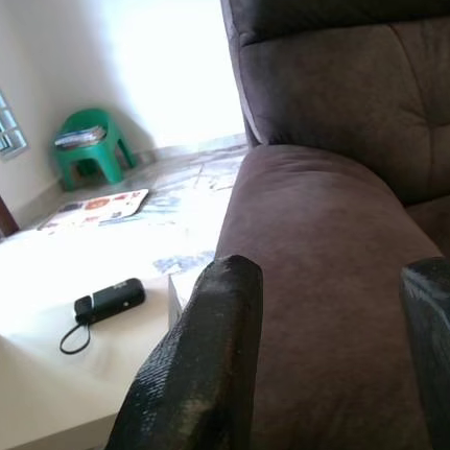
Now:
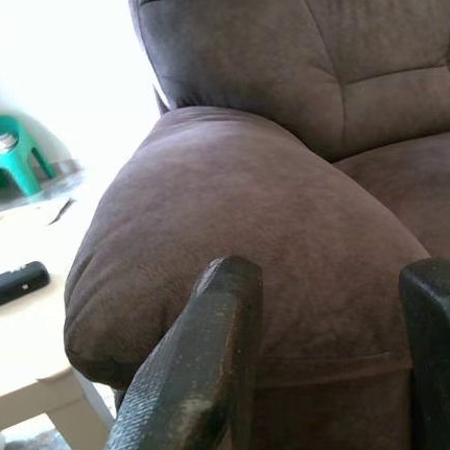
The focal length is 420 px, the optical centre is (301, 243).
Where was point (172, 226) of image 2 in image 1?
[296, 343]
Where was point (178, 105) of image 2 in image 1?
[269, 142]
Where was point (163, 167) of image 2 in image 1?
[276, 256]
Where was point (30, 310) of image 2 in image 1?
[130, 328]
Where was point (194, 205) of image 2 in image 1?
[313, 319]
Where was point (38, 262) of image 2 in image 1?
[135, 279]
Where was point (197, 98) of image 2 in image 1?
[289, 138]
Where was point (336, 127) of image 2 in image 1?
[423, 171]
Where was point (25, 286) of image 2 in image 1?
[126, 303]
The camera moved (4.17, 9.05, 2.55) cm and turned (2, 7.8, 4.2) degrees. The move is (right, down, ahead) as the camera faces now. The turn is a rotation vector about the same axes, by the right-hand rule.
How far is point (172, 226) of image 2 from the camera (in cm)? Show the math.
In image 1: (296, 343)
Lens distortion: small
Corrected for the turn = (296, 343) rotated by (-2, -7.8, -4.2) degrees = (246, 362)
Shift in y = 362 - 226 = 136 px
Pixels from centre = 362 - 243 = 119 px
Depth = (focal length × move down - pixels from centre × move ahead) / shift = (420 × 9.05 - 119 × 2.55) / 136 = (3801 - 303.45) / 136 = 3497.55 / 136 = 25.7 cm
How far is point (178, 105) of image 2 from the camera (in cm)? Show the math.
In image 1: (269, 142)
Lens distortion: small
Corrected for the turn = (269, 142) rotated by (-2, -7.8, -4.2) degrees = (204, 160)
Shift in y = 160 - 105 = 55 px
Pixels from centre = 160 - 243 = -83 px
Depth = (focal length × move down - pixels from centre × move ahead) / shift = (420 × 9.05 - (-83) × 2.55) / 55 = (3801 - (-211.65)) / 55 = 4012.65 / 55 = 73.0 cm
